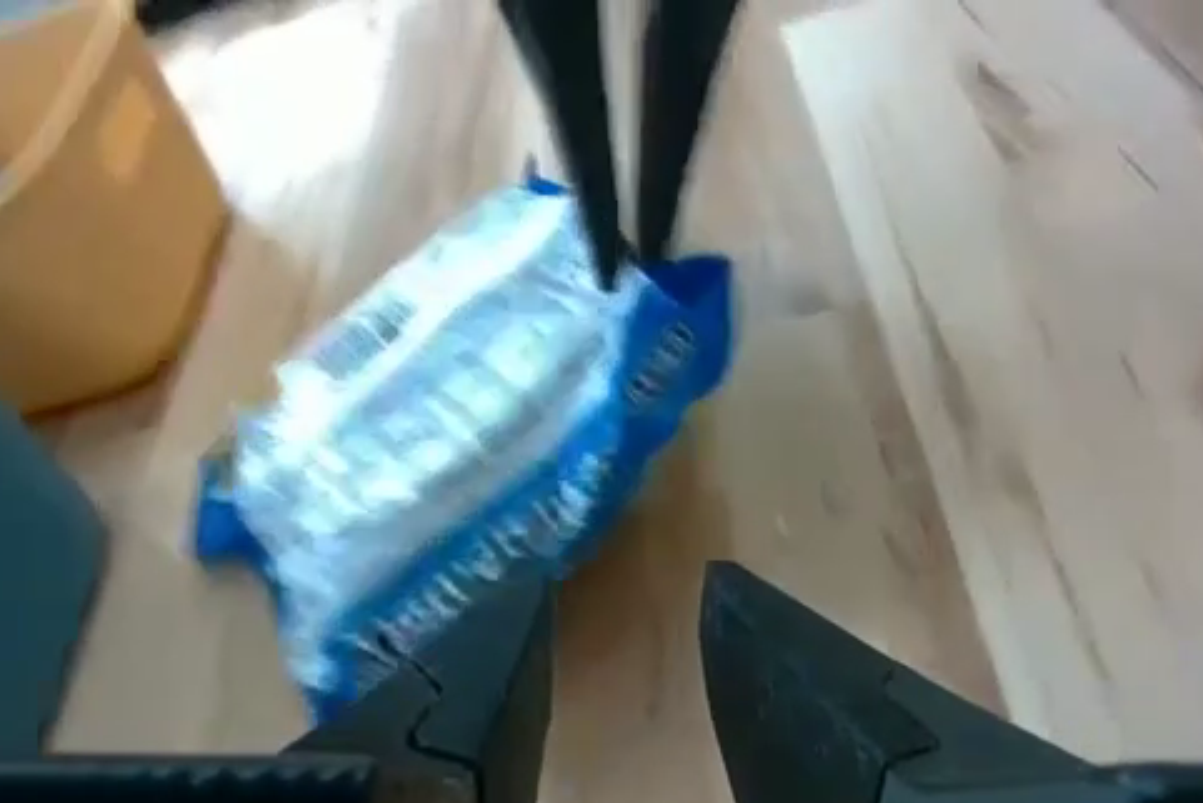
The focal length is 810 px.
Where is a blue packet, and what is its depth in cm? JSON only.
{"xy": [433, 474], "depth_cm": 16.2}
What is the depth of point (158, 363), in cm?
28.5
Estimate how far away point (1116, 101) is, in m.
0.221
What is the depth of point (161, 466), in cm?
25.6
